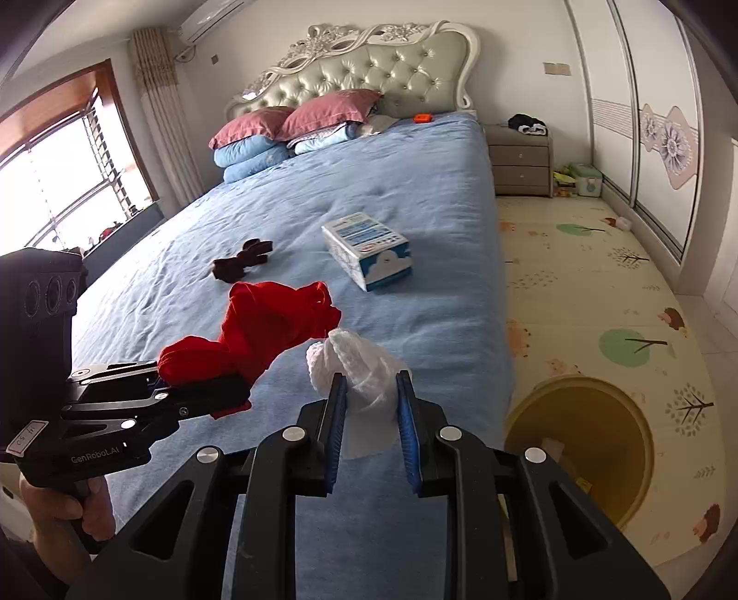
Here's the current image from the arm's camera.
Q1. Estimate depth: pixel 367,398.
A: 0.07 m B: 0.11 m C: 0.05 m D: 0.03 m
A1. B: 0.11 m

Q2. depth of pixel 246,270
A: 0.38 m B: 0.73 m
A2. A: 0.38 m

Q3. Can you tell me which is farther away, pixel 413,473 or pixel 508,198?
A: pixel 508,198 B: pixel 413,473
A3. A: pixel 508,198

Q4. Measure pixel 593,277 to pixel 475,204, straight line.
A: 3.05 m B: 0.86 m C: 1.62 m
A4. B: 0.86 m

